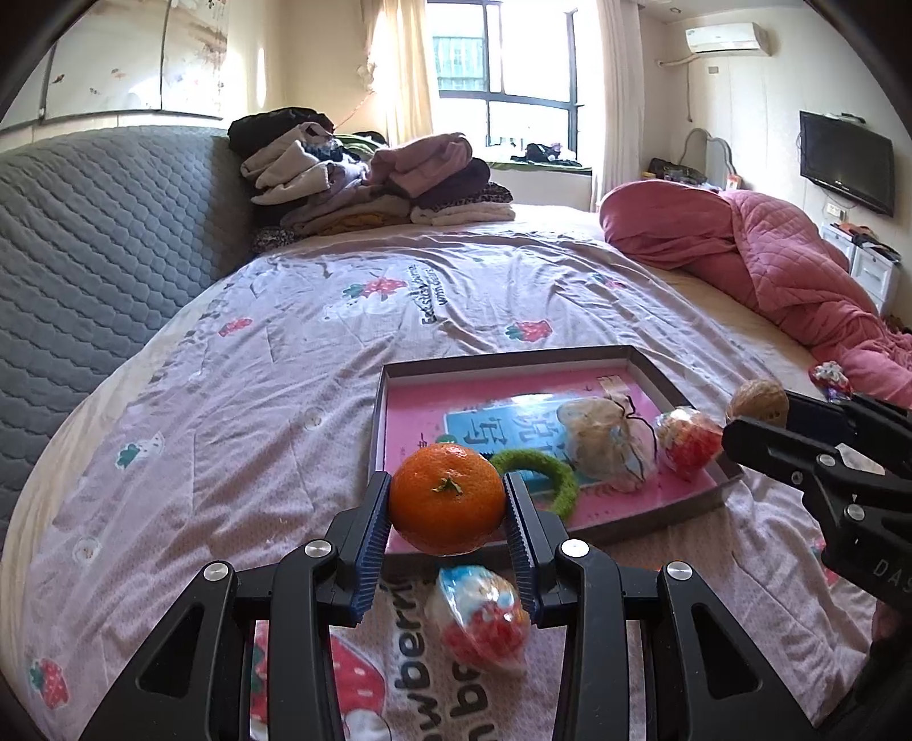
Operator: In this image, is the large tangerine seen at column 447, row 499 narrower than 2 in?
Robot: Yes.
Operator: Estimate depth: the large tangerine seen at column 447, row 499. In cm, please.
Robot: I'd estimate 10.0 cm.
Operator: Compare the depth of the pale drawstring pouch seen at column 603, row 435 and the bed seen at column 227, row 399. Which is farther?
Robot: The bed lies farther out.
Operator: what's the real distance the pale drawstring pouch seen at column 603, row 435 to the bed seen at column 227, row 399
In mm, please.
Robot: Around 417 mm, point to point.
